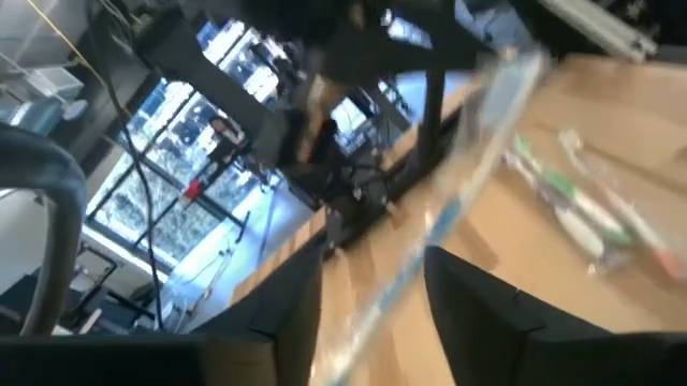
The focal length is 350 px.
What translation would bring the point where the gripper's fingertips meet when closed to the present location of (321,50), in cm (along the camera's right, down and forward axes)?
(-2.2, -9.1, 6.2)

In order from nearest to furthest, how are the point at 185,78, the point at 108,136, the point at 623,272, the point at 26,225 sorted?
1. the point at 623,272
2. the point at 185,78
3. the point at 26,225
4. the point at 108,136

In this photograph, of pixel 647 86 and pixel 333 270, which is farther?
pixel 333 270

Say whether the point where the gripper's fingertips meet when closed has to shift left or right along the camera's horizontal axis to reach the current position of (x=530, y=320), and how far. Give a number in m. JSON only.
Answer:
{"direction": "right", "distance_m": 0.023}

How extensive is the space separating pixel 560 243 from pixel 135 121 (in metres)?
4.620

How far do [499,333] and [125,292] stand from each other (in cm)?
483.3

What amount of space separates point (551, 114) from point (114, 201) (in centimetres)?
509.0

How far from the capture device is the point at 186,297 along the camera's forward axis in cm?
398.1

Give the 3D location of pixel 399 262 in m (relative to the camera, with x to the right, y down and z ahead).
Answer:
(0.067, 0.081, 0.429)

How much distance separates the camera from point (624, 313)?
223mm

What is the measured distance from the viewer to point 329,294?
500 millimetres

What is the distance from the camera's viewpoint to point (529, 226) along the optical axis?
32.2cm

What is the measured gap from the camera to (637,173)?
0.912ft

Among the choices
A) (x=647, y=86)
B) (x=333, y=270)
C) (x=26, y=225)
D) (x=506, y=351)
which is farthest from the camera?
(x=26, y=225)

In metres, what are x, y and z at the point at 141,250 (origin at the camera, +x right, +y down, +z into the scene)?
(-2.604, 0.688, 4.393)

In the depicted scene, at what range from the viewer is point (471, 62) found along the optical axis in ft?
0.502

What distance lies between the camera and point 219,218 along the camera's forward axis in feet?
14.488

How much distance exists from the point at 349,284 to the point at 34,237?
4822mm

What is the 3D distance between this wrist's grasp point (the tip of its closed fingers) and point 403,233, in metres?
0.364

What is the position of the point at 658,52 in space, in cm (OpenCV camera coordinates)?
(31.4, -14.5, 34.5)

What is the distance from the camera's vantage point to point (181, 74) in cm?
44.6

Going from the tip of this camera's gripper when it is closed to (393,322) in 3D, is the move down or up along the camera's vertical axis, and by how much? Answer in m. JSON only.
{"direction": "down", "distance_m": 0.115}

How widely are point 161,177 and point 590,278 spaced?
4.676 meters

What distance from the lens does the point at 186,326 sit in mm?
3594

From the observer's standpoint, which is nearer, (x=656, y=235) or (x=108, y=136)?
(x=656, y=235)

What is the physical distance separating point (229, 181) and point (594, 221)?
4.270 m
